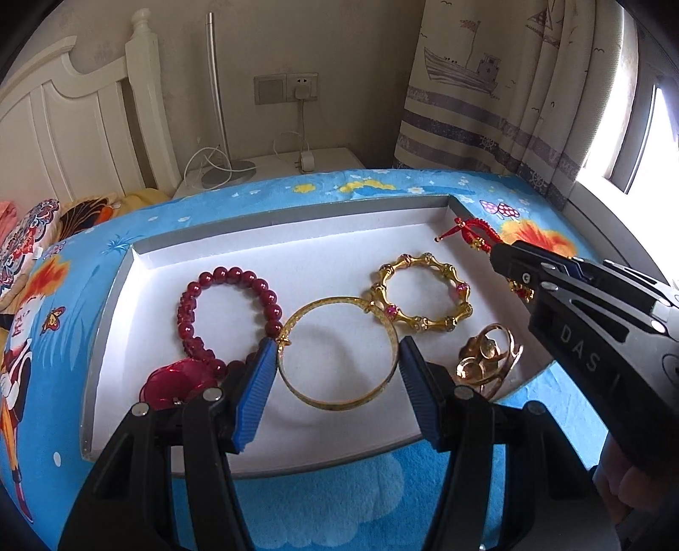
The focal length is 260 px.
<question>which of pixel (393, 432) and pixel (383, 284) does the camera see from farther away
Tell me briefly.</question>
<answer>Probably pixel (383, 284).</answer>
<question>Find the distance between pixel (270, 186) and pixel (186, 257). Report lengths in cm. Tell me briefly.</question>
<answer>Roughly 12.4 cm.</answer>
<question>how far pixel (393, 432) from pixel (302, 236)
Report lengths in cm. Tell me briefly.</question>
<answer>roughly 15.9 cm</answer>
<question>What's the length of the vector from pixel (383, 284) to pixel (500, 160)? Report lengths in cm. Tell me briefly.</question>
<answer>45.8 cm</answer>
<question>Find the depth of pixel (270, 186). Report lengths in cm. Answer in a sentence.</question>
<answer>It's about 26.7 cm away.</answer>
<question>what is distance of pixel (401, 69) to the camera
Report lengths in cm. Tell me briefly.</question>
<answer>Close to 58.4 cm.</answer>
